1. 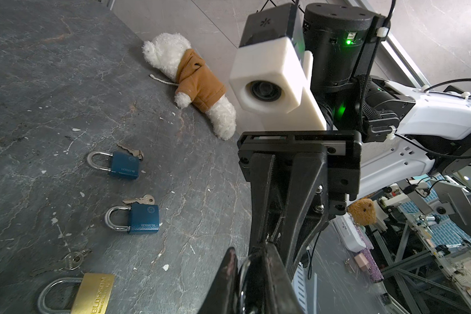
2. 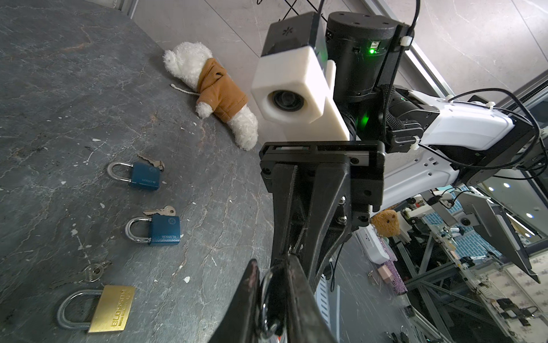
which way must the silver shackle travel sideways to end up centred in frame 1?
right

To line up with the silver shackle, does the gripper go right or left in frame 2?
left

